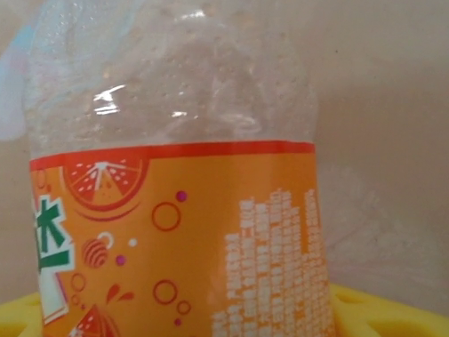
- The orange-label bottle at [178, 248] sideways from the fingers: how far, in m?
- Left by 0.003 metres
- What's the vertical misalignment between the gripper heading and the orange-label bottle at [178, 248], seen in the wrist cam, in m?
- Up by 0.034 metres
